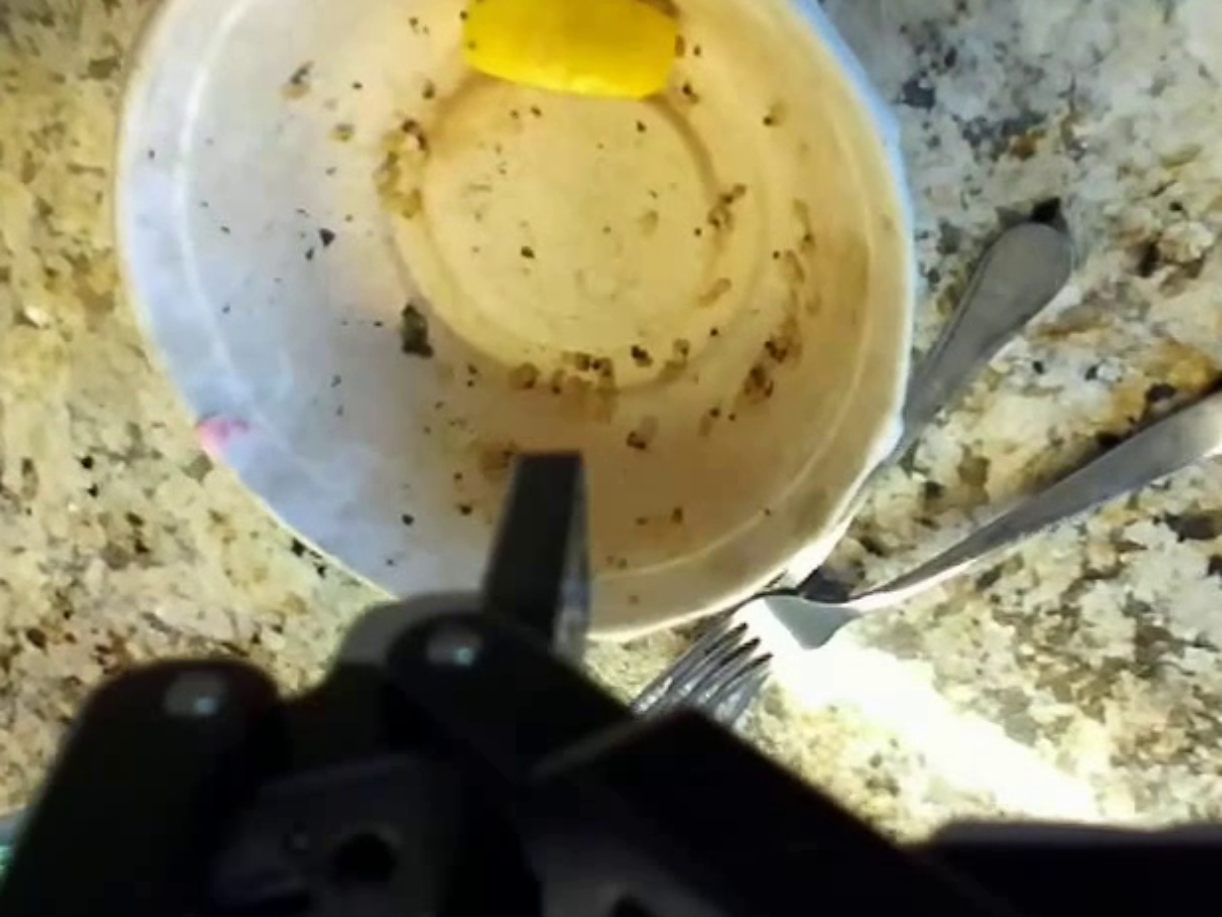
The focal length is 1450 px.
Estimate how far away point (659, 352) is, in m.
0.42
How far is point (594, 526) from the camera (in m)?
0.41
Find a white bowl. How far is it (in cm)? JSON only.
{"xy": [429, 233], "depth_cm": 41.4}
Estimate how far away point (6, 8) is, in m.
0.41
